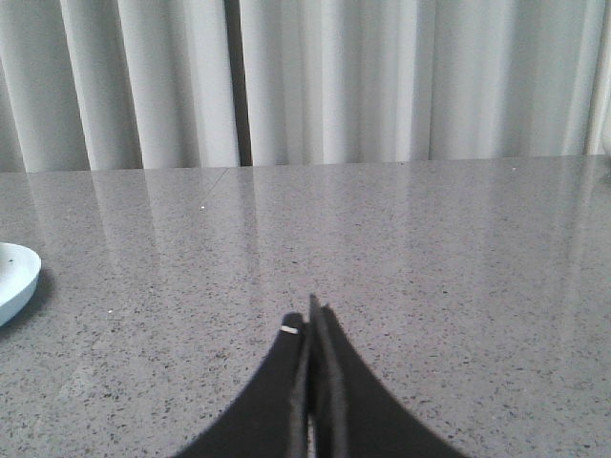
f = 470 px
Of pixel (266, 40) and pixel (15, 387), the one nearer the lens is pixel (15, 387).
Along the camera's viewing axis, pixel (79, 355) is two hundred ninety-two millimetres out.
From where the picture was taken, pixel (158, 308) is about three hundred forty-one millimetres away.
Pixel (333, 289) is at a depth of three hundred fifty-eight millimetres.
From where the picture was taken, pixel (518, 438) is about two hundred eighteen millimetres away.
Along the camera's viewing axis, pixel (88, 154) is seven hundred fifty millimetres out.
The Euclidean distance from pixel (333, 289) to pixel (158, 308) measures one hundred thirty millimetres.
